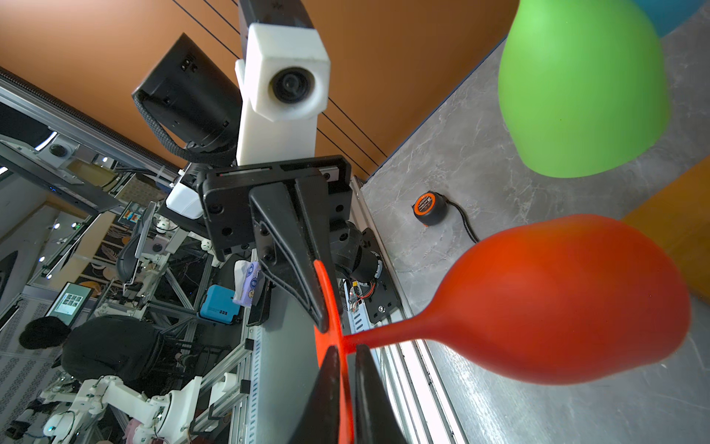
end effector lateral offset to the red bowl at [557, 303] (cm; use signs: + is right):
+8.9
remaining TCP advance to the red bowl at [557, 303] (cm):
1.5
